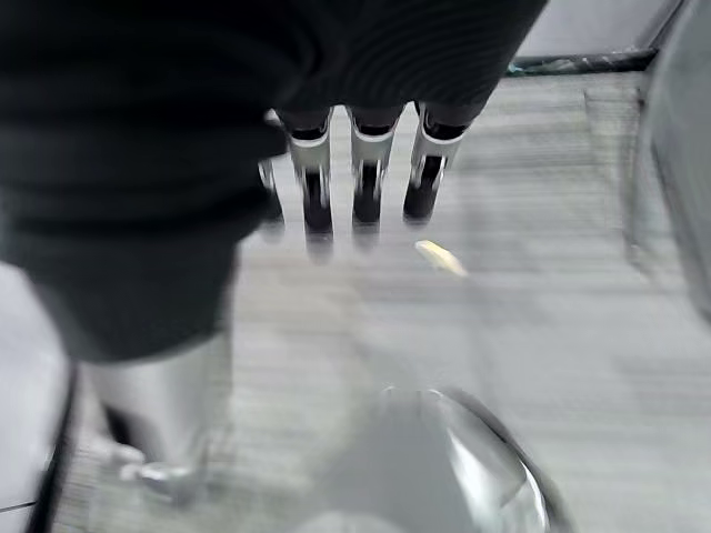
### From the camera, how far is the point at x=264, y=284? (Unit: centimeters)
69.0 cm or so.

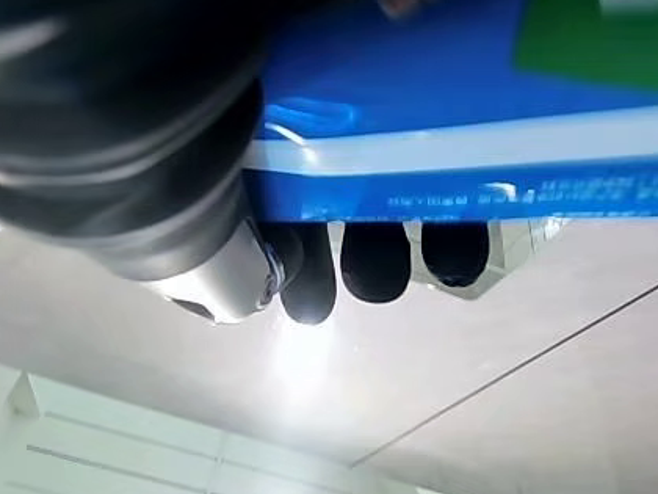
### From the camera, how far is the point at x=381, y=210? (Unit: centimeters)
9.8 cm or so.

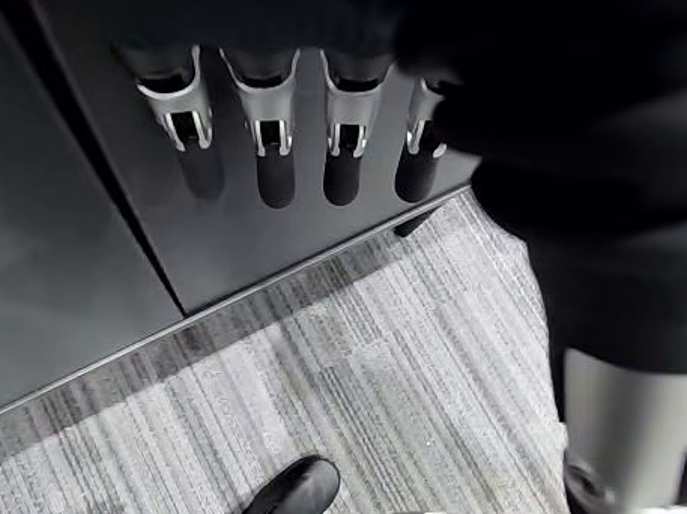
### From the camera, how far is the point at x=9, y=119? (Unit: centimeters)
14.2 cm or so.

